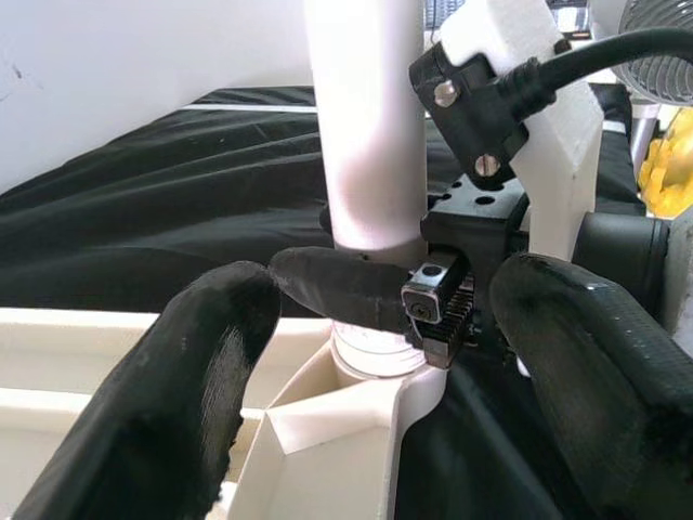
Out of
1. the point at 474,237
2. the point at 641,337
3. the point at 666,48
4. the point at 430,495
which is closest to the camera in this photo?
the point at 641,337

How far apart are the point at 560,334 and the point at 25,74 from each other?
640 mm

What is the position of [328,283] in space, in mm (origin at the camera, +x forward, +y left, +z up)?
(156, 7, -8)

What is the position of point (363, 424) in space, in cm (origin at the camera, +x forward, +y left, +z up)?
(17.4, -0.5, -6.5)

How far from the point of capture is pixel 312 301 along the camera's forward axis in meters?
0.164

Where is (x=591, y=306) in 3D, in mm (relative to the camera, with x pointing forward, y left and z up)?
(70, -39, -7)

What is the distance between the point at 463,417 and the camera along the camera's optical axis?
20.8cm

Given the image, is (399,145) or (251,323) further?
(399,145)

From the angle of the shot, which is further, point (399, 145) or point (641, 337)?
point (399, 145)

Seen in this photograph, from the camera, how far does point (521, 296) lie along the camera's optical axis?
0.085m

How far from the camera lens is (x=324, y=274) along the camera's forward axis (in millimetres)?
158

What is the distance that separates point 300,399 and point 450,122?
0.125 m

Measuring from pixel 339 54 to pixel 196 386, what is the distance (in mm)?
111

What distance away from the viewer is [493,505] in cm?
17.4

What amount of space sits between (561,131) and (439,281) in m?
0.049

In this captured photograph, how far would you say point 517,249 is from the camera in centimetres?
12.6

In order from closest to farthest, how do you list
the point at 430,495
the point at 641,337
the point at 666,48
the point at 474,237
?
1. the point at 641,337
2. the point at 666,48
3. the point at 474,237
4. the point at 430,495

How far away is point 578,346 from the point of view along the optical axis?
7.0 cm

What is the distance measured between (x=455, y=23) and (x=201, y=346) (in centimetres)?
8.7

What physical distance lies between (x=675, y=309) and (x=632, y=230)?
0.078ft

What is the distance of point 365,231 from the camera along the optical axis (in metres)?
0.163

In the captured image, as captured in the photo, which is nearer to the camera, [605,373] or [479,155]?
[605,373]

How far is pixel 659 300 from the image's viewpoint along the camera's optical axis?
0.119 metres
